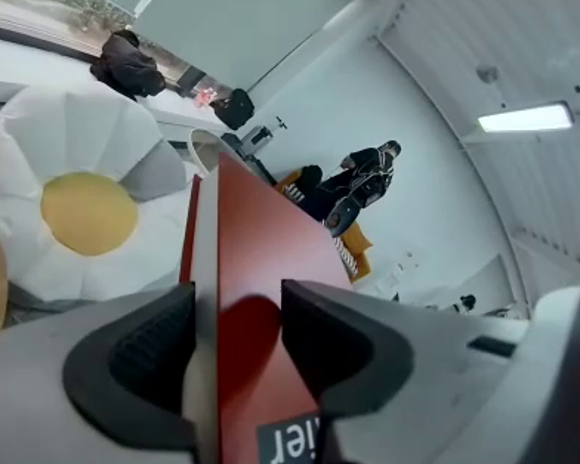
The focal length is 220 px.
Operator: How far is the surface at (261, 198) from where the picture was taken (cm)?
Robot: Maybe 14.4 cm.
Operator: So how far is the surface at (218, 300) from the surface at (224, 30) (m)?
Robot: Estimated: 1.625 m.
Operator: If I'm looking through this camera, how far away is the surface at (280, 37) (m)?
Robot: The surface at (280, 37) sits about 1.517 m away.
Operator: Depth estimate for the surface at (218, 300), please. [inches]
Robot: It's roughly 4.0 in from the lens.
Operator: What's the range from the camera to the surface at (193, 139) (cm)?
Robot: The depth is 114.6 cm.
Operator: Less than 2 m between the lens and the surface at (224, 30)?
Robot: yes
